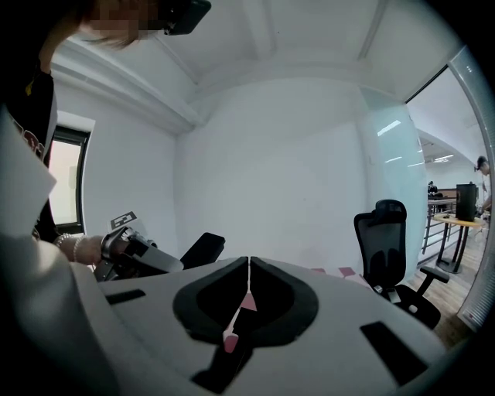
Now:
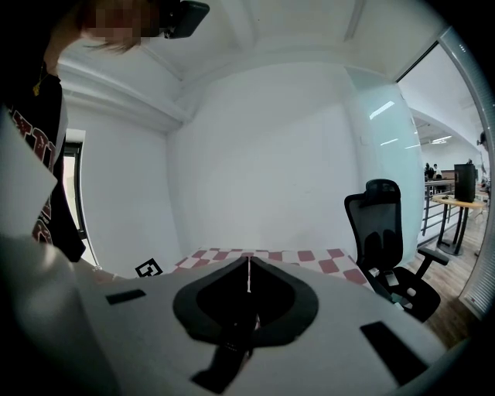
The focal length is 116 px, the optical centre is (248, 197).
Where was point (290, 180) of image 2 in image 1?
[300, 195]
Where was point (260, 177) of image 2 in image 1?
[270, 189]
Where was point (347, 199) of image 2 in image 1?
[356, 218]
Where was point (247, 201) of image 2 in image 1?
[255, 212]
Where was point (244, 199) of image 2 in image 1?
[252, 210]
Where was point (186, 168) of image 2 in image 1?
[194, 172]
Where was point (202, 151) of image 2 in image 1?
[212, 157]
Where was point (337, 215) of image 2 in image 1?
[343, 232]
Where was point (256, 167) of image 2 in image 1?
[267, 179]
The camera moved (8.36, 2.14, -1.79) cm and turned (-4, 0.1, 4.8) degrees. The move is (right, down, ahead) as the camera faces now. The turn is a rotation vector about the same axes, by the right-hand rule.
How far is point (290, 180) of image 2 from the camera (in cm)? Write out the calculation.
Same point in image 1: (300, 195)
Lens distortion: small
Corrected for the turn = (300, 195) rotated by (4, -0.1, -4.8) degrees = (299, 183)
Disparity in x = 299 - 290 = 9 px, too small to triangulate
Depth by eye ~ 103.4 cm
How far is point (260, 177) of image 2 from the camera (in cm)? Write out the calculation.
Same point in image 1: (270, 189)
Lens distortion: small
Corrected for the turn = (270, 189) rotated by (4, -0.1, -4.8) degrees = (269, 179)
Disparity in x = 269 - 260 = 9 px, too small to triangulate
Depth by eye ~ 111.2 cm
